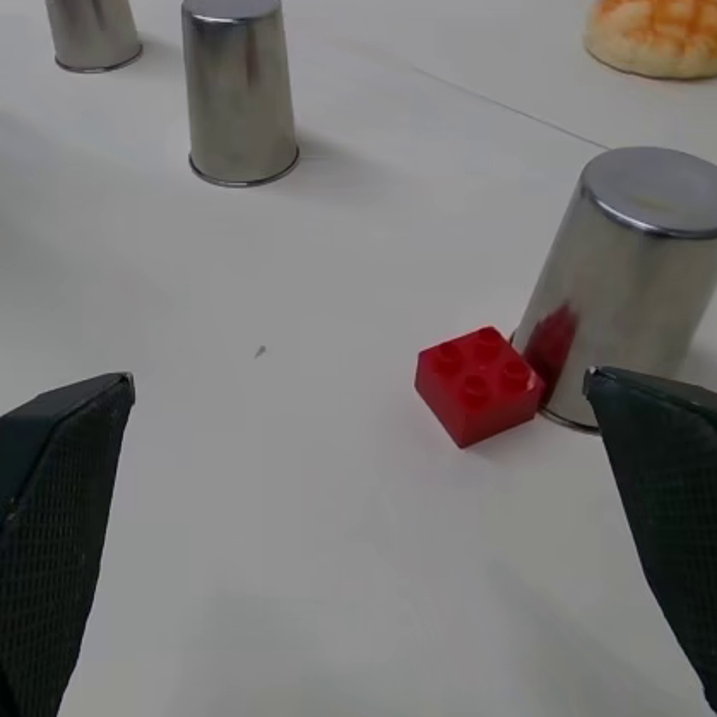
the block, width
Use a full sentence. A gripper closing on the block needs an opening of about 35 millimetres.
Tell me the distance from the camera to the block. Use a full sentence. From the viewpoint of this photo, the block is 219 millimetres away.
